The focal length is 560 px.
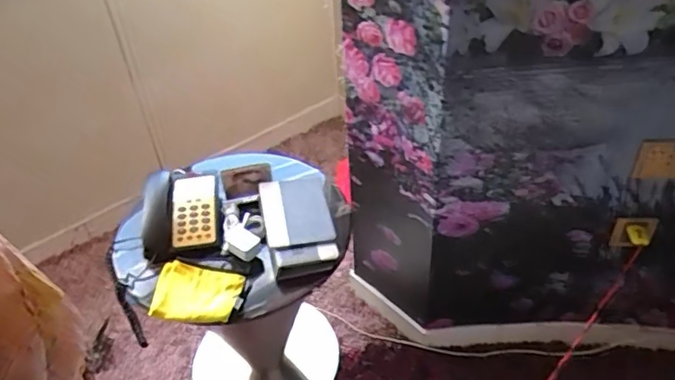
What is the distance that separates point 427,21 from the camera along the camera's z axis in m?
0.973

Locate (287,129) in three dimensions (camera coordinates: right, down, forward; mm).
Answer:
(-215, -264, 2406)

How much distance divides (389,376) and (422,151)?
2.190 ft

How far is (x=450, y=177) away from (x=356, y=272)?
0.571m

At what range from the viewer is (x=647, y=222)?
47.33 inches

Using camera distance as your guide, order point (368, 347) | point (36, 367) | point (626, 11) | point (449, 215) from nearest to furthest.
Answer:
point (36, 367)
point (626, 11)
point (449, 215)
point (368, 347)

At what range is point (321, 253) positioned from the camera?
1069 mm

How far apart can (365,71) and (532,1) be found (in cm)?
36.2

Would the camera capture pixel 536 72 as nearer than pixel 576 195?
Yes

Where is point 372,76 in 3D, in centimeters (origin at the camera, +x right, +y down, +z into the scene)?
(7.3, -23.7, 115.8)

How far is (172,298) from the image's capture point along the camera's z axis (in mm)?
1019

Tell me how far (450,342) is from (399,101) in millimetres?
725

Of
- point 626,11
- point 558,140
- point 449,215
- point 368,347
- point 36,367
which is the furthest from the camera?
point 368,347

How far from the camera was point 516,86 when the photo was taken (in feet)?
3.353

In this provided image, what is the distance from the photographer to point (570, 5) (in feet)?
3.030

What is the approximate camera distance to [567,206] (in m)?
1.214

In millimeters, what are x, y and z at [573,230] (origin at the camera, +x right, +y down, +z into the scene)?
(535, 92, 1260)

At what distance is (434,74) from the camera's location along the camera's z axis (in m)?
1.010

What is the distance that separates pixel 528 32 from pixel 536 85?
10.5 cm

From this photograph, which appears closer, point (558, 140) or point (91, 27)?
point (558, 140)

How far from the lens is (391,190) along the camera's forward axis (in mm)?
1299

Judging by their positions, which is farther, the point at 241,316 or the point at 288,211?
the point at 288,211

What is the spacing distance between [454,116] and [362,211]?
1.540 feet
